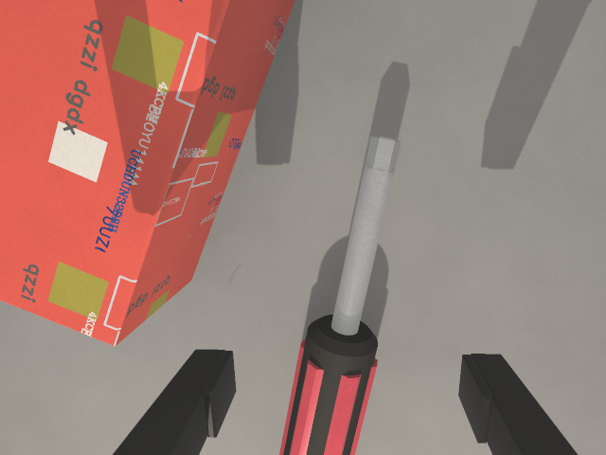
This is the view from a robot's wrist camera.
Say the depth of the screwdriver near (340,341).
Options: 59 millimetres | 122 millimetres
Answer:
122 millimetres
Estimate the true distance between the surface at (32,367) and the screwdriver near (340,341).
Options: 134 millimetres | 634 millimetres | 225 millimetres | 378 millimetres
Answer:
134 millimetres
In this photo, does the surface at (368,258) lie less than 200 millimetres from the point the shot was taken from?
Options: Yes | No
Answer:
Yes
Which is closer to the camera if you compare the surface at (595,178) and the surface at (459,341)?
Options: the surface at (459,341) | the surface at (595,178)
Answer:
the surface at (595,178)
i need the depth for the surface at (32,367)
Options: 104 millimetres | 168 millimetres
Answer:
168 millimetres
What's the distance from my viewpoint to the surface at (449,194)?
Options: 86 millimetres | 129 millimetres
Answer:
129 millimetres
I'd like the distance from the camera to the surface at (420,283).
Options: 271 millimetres | 70 millimetres | 138 millimetres
Answer:
138 millimetres
